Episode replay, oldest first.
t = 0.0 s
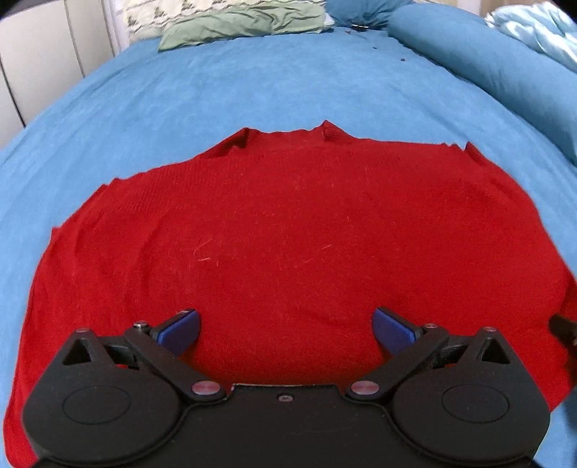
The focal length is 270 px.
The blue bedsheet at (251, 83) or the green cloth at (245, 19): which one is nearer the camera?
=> blue bedsheet
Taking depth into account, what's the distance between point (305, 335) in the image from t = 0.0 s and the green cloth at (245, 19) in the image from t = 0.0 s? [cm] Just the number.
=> 102
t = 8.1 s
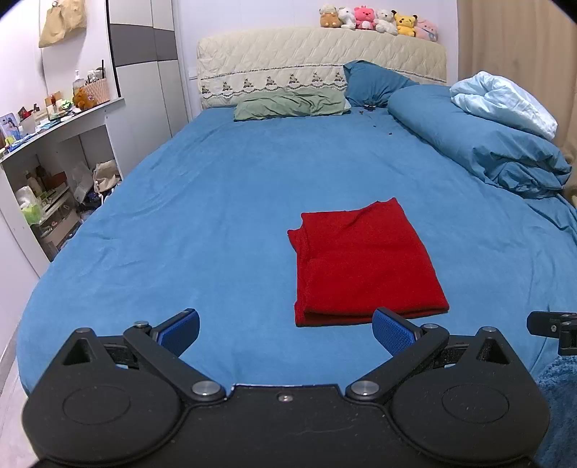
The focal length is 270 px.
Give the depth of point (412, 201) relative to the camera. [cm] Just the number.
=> 59
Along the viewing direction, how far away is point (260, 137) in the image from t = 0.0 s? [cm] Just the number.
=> 24
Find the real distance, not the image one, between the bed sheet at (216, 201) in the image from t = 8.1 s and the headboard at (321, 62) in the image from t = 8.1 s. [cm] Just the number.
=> 144
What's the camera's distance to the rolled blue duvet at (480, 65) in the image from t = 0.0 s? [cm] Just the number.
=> 36
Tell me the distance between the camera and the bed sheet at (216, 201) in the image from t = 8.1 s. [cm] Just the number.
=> 64
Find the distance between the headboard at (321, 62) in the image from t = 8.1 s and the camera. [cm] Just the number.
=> 145
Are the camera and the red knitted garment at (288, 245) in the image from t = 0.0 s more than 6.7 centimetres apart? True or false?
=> true
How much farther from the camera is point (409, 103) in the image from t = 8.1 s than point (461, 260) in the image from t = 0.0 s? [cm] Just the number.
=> 87
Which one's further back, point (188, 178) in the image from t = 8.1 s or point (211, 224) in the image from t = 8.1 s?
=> point (188, 178) in the image from t = 8.1 s
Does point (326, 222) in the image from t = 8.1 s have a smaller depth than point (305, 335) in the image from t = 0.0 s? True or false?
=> false
